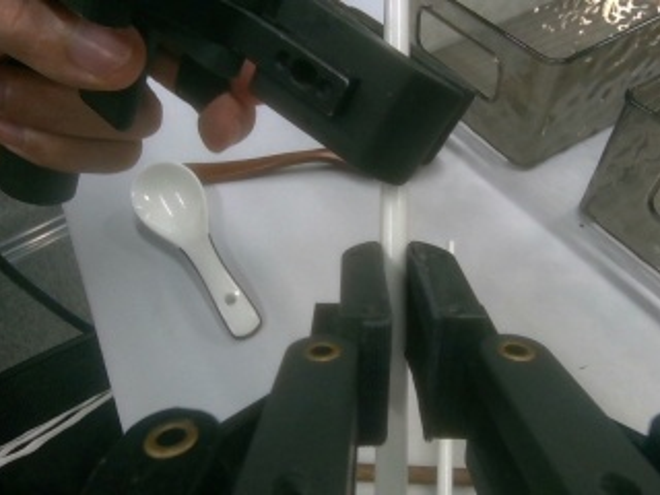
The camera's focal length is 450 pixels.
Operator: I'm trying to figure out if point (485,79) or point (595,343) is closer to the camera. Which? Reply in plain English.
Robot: Point (595,343) is the nearer one.
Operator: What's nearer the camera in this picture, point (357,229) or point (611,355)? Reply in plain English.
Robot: Point (611,355) is in front.
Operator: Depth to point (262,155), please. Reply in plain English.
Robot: Around 314 millimetres.
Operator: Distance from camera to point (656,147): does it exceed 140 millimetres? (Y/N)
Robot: Y.
